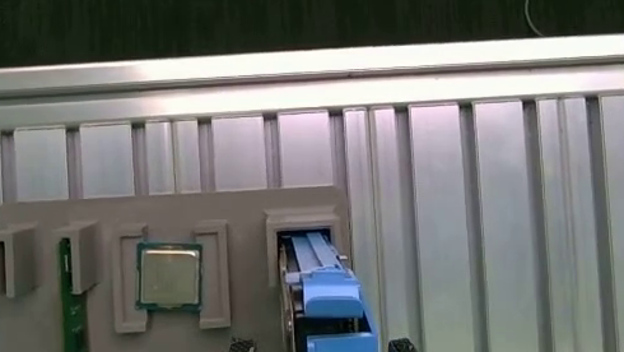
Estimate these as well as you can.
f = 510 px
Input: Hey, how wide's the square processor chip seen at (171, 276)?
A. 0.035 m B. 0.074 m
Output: A.
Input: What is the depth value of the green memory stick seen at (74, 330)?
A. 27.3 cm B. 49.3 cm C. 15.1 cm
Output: A.
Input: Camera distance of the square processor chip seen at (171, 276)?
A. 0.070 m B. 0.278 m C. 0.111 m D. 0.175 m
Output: B.
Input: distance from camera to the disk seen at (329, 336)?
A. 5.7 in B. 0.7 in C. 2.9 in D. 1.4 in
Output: A.
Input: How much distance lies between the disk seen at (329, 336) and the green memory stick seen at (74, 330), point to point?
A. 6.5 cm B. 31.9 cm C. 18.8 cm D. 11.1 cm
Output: C.
